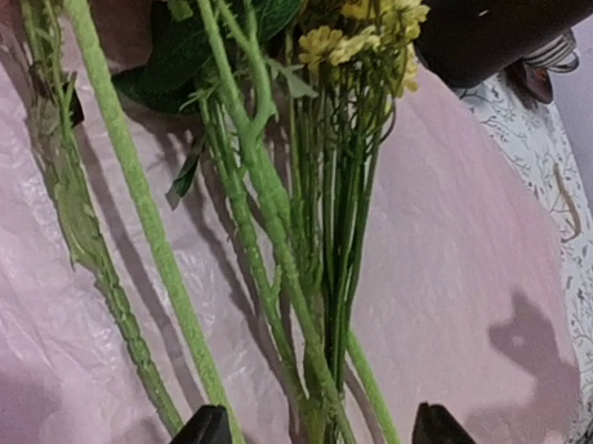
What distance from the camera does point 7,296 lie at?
12.5 centimetres

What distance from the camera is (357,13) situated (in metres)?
0.16

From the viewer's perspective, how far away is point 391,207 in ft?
0.81

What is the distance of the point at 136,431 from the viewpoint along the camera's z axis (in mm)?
138

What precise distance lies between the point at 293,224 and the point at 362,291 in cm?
6.2

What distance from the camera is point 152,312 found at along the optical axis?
15.6cm

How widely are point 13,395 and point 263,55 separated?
0.14 meters

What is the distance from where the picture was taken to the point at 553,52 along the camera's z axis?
43.5cm

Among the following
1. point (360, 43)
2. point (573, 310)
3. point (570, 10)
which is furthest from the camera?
point (573, 310)

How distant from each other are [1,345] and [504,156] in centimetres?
40.4

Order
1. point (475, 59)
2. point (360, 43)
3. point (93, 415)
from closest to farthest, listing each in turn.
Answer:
1. point (93, 415)
2. point (360, 43)
3. point (475, 59)

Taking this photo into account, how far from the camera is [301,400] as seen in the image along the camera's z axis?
0.567 feet

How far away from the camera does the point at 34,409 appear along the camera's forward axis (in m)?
0.12

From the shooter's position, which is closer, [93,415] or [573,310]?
[93,415]

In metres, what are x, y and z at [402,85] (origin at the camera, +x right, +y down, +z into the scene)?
(0.046, -0.059, 0.181)

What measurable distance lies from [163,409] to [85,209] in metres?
0.08

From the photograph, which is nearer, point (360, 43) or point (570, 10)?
point (360, 43)

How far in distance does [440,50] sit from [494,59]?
46mm

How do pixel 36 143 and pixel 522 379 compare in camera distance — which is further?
pixel 522 379

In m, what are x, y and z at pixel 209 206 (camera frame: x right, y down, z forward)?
(-0.037, -0.006, 0.183)

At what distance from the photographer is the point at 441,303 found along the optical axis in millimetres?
251

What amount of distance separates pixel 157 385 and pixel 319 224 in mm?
91

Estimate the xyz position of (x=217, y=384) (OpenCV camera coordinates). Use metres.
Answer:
(-0.027, 0.055, 0.142)
